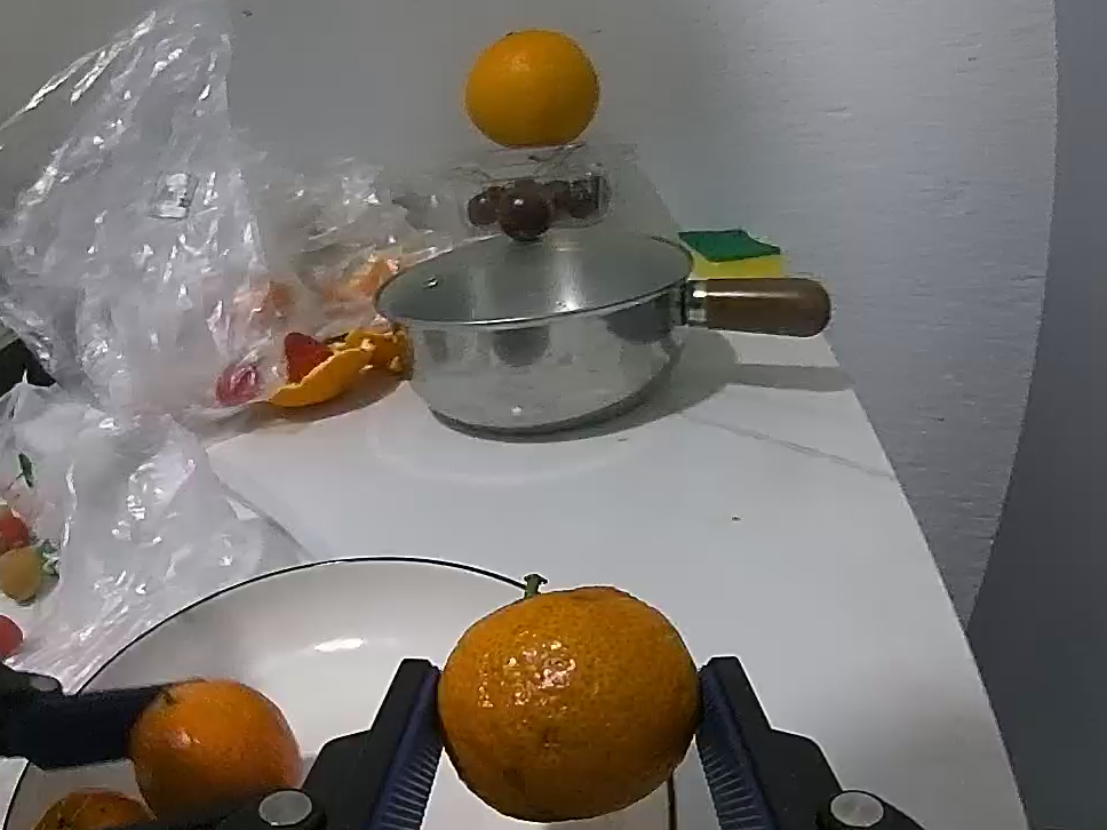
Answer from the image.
Q: what depth is the white plate at
(in cm) Roughly is fine. Leave out the unit.
A: 21
Q: camera to the steel pot distance pls
(in cm) Roughly is fine. Leave out the unit.
A: 30
Q: Measure the width of the orange seen at column 568, row 699 from the image. (in cm) Roughly is fine. Leave out the unit.
A: 4
Q: Work out how far the orange seen at column 568, row 699 is from the camera's viewpoint. (in cm) Roughly is fine. Leave out the unit.
A: 10
